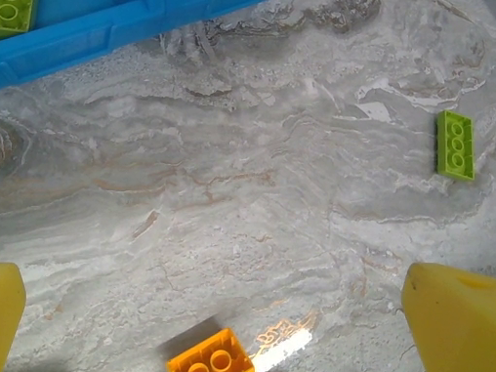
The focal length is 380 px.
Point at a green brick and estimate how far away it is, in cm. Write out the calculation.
Position in the image: (455, 144)
Opposite edges: (434, 145), (473, 145)
Apparent span = 473 - 434 = 39 px
True span ≈ 3.7 cm
Depth = focal length · true span / apparent span = 380 · 3.7 / 39 = 36.1 cm
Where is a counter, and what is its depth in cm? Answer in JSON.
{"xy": [212, 160], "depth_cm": 30.5}
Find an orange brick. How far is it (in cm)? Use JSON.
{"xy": [207, 357], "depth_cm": 24.4}
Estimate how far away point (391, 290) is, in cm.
31.0
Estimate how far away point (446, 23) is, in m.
0.42
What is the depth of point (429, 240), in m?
0.33
